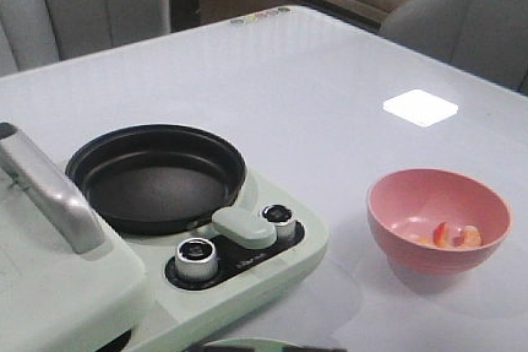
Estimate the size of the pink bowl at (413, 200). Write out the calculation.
Physical size ≈ 13.8 cm
Edge pixels: (369, 221), (511, 221)
Size in the image = 511 - 369 = 142 px
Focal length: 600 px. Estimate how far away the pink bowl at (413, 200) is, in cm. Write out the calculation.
Distance = focal length · physical size / size in the image = 600 · 13.8 / 142 = 58.3 cm
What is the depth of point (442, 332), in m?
0.535
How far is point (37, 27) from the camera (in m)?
1.286
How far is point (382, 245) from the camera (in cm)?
57.0
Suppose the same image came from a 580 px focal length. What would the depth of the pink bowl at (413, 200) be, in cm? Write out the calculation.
Distance = focal length · physical size / size in the image = 580 · 13.8 / 142 = 56.4 cm
